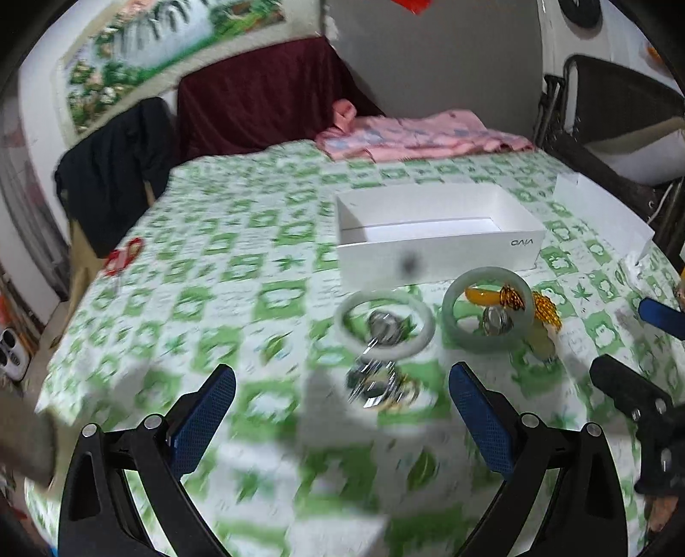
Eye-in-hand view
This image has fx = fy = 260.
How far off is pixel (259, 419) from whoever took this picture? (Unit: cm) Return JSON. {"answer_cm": 14.3}
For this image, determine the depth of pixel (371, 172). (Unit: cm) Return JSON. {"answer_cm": 38.3}
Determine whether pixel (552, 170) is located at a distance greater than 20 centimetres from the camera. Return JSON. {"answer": true}
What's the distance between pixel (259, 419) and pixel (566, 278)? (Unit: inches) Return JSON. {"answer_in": 11.3}
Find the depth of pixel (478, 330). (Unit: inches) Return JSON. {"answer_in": 6.7}
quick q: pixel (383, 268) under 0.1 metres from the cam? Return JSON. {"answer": false}
